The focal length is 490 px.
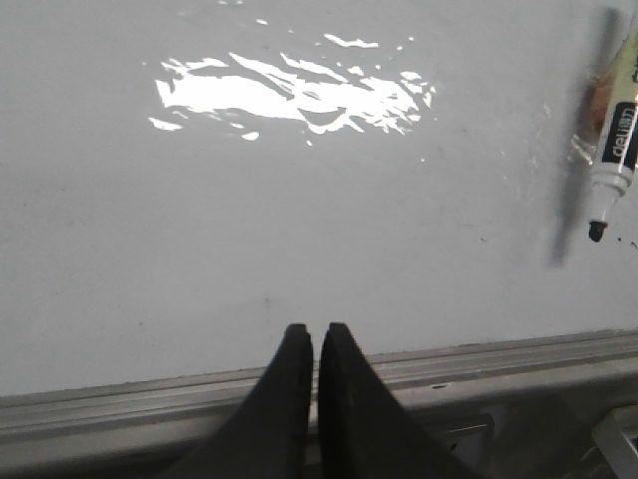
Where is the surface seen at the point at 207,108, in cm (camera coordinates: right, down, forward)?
(-4.0, -4.0, 17.5)

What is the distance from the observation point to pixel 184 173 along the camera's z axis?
16.9cm

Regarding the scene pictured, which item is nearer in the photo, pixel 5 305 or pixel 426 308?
pixel 5 305

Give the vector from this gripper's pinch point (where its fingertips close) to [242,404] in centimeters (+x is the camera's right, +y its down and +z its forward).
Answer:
(-1.2, -0.3, -3.7)

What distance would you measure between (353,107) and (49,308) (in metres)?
0.126

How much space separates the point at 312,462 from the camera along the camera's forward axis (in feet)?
0.489

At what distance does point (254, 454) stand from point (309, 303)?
0.111m

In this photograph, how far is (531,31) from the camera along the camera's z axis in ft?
0.741

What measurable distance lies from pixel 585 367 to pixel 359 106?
0.136m

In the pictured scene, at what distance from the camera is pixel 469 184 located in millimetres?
204

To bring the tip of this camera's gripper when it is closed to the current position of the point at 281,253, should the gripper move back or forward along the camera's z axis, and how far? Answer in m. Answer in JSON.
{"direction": "forward", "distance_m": 0.059}

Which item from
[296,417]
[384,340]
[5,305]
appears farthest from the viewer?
[384,340]

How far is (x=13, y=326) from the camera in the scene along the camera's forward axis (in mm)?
148

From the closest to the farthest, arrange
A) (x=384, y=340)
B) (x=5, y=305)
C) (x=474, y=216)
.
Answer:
(x=5, y=305), (x=384, y=340), (x=474, y=216)

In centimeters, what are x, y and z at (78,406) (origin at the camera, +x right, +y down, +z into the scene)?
(-7.0, 5.4, 14.3)

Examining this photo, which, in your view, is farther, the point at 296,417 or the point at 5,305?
the point at 5,305

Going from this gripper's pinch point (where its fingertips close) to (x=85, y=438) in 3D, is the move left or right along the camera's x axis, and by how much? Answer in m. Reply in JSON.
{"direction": "left", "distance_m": 0.066}

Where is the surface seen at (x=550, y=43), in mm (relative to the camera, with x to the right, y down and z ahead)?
(106, -81, 228)

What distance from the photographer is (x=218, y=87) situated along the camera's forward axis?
17.8 centimetres

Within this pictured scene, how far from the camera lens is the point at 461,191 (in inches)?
7.95

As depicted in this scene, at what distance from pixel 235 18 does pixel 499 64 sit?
11.6 cm

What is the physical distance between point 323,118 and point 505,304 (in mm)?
104

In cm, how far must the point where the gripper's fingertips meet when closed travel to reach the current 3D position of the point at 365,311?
6.7

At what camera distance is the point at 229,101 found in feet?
0.585

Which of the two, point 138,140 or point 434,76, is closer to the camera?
point 138,140

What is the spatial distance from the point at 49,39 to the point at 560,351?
21.9 centimetres

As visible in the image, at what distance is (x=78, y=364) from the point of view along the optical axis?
0.150 meters
